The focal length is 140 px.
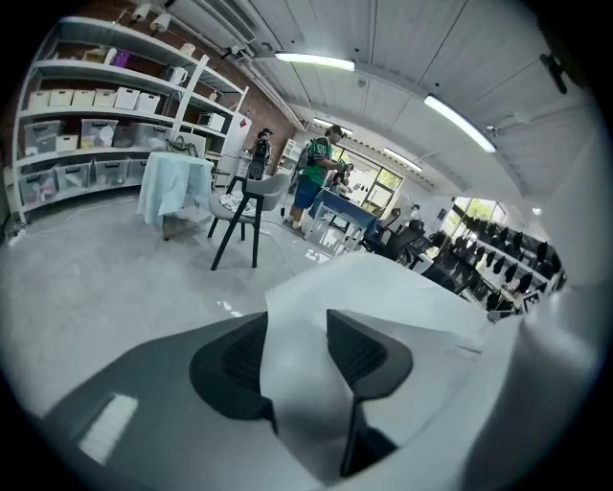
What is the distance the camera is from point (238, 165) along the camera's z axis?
3.046 metres

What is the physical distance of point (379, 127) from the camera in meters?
2.928

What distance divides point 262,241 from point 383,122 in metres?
3.906

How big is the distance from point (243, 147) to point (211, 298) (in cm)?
426.4

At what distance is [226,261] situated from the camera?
1.176 metres

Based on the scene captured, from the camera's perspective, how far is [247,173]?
336.6cm

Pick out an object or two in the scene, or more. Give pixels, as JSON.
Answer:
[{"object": "tablecloth", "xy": [403, 287]}]

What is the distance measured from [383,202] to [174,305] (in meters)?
6.383

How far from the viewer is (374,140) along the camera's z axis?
3.673m

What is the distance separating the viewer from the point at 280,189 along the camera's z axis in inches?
40.25

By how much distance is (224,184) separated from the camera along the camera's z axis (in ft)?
9.550

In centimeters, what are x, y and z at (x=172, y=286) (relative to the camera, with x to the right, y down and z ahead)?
(-86.3, 28.5, 74.2)

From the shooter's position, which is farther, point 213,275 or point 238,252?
point 238,252

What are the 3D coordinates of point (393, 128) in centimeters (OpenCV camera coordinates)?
(218.8, -281.4, 263.2)

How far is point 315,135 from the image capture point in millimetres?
4939

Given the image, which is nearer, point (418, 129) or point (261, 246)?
point (261, 246)

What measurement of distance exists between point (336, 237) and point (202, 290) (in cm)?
267.5

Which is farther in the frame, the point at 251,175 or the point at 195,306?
the point at 251,175
